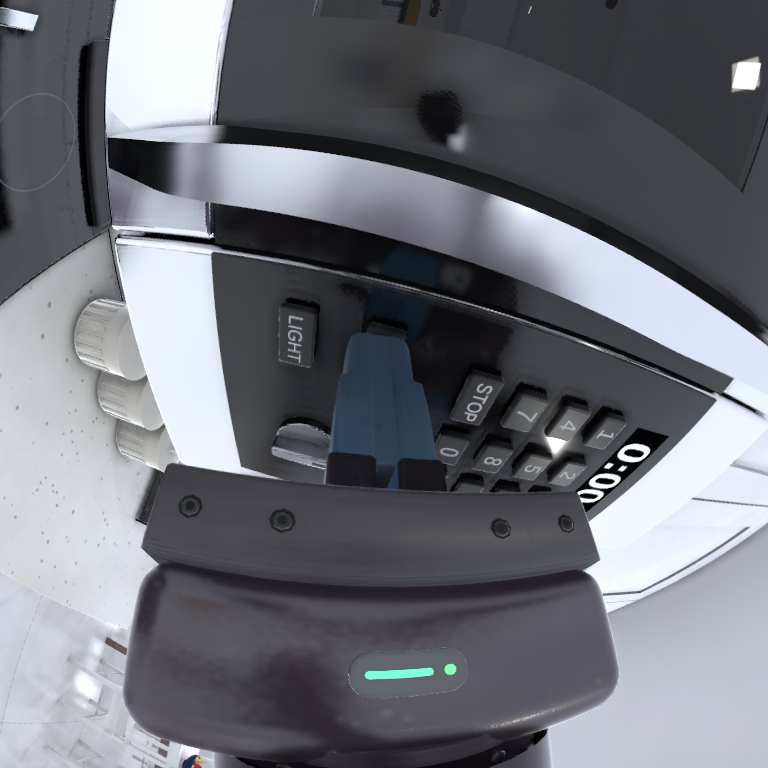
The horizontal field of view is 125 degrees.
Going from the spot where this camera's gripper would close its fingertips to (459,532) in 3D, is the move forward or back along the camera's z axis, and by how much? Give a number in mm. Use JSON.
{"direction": "back", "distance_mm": 68}

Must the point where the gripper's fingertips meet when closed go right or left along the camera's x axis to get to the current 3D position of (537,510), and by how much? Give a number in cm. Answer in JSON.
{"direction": "right", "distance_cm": 3.9}

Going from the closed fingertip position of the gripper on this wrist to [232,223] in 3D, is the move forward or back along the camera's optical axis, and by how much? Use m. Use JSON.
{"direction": "back", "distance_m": 0.020}

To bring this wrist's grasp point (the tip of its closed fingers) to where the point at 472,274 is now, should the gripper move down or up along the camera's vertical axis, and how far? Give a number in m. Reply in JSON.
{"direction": "up", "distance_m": 0.034}

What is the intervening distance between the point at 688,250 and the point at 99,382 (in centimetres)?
90.9

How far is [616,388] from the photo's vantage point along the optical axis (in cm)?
13.5

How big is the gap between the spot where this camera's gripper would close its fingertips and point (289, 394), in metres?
0.054

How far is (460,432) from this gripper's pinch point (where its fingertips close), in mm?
62

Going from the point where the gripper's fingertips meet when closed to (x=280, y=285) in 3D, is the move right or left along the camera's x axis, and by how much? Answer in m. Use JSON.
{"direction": "left", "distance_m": 0.034}

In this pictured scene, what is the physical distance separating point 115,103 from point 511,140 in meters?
0.147

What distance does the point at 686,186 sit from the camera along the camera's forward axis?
7.5 centimetres

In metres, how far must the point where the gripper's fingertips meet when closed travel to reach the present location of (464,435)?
0.062

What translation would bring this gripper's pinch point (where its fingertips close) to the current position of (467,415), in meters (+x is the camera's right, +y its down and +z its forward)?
(0.042, 0.017, 0.020)

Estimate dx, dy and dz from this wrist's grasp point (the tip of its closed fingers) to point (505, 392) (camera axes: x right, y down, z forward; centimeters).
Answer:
(5.8, 0.7, 1.5)

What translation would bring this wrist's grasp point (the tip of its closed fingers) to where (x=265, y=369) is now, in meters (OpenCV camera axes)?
(-0.050, -0.003, 0.026)

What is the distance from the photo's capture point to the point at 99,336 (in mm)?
500

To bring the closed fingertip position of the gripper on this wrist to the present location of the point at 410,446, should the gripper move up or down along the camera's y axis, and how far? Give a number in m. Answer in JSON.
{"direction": "down", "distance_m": 0.019}

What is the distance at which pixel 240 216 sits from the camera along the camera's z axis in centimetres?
11.0

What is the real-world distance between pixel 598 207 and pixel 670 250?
0.035m

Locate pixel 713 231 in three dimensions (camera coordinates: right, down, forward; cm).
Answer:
(12.3, -5.7, 8.1)
